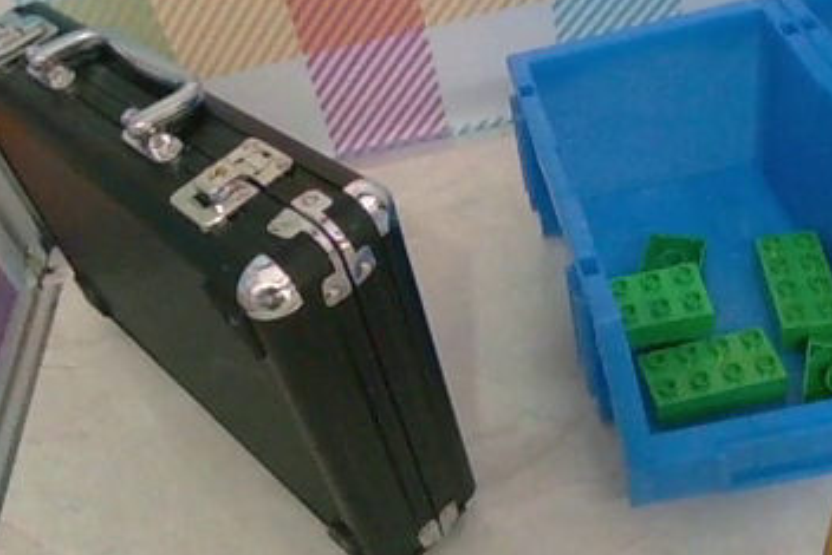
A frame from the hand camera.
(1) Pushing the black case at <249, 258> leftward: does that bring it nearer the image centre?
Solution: no
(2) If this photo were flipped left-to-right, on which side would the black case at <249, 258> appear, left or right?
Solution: right
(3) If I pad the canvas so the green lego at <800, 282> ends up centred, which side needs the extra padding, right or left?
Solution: right
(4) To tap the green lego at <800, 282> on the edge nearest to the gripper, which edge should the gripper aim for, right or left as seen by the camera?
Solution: left
